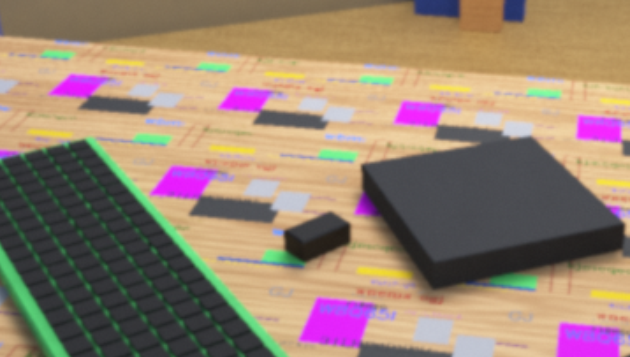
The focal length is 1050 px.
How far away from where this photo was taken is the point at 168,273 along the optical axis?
30.67 inches

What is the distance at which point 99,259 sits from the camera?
804mm

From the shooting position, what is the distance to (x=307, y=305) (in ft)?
2.50

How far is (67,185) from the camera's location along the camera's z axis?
0.90 metres

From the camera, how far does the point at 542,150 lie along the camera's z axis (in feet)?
2.99

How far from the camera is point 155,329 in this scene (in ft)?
2.36

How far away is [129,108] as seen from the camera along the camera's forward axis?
3.527 ft
